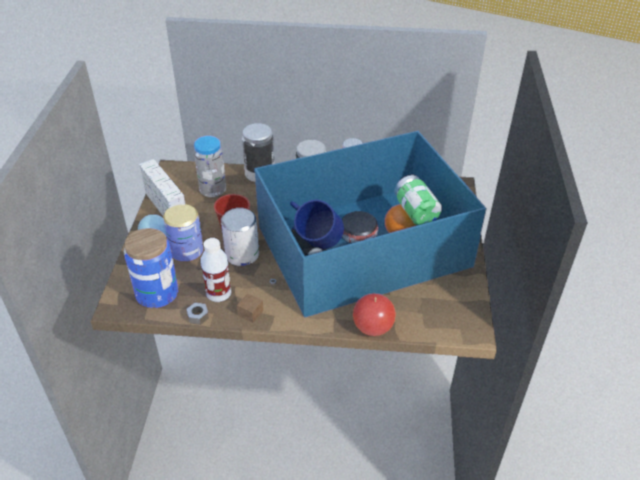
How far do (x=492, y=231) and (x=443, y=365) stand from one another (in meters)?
0.831

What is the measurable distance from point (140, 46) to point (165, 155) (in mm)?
1177

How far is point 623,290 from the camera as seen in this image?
2.748 meters

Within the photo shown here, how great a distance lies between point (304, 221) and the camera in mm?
1472

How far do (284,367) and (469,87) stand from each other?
1186 mm

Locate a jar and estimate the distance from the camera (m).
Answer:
(257, 148), 1.653 m

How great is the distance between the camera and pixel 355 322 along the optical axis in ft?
4.439

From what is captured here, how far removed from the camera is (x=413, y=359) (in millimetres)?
2494

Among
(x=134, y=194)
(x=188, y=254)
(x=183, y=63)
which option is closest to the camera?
(x=188, y=254)

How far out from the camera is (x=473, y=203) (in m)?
1.438

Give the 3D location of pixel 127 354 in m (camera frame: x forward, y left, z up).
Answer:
(2.071, 0.580, -0.345)

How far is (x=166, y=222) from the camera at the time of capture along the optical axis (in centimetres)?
145.7

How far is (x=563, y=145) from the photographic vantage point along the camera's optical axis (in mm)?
1254

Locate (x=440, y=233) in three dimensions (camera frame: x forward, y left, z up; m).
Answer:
(1.396, -0.245, 0.013)

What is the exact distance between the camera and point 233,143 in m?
2.056

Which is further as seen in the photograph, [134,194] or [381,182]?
[134,194]

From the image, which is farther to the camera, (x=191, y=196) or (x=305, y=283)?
(x=191, y=196)

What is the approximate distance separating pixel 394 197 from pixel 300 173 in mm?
270
